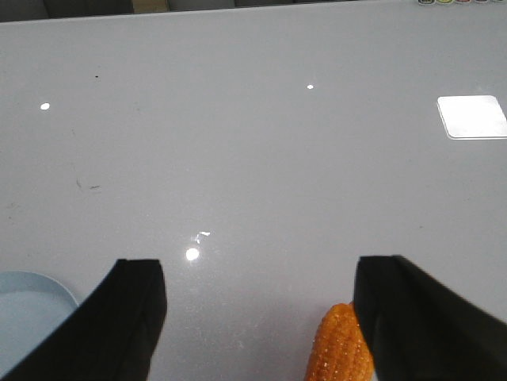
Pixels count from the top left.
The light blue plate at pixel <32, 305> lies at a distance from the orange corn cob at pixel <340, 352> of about 277 millimeters.
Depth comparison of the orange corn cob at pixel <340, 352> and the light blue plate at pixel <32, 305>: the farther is the light blue plate.
